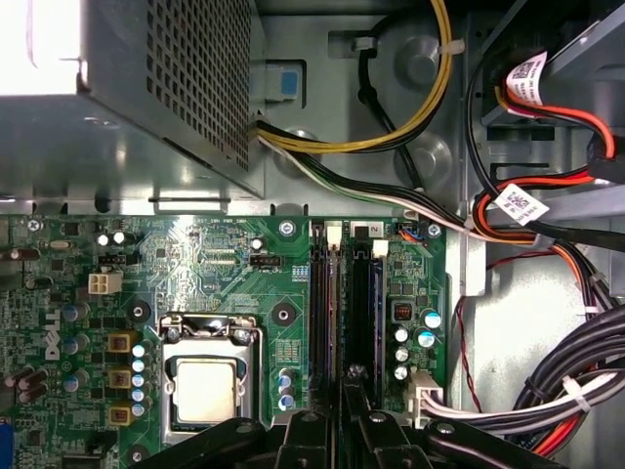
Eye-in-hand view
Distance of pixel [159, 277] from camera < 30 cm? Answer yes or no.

yes

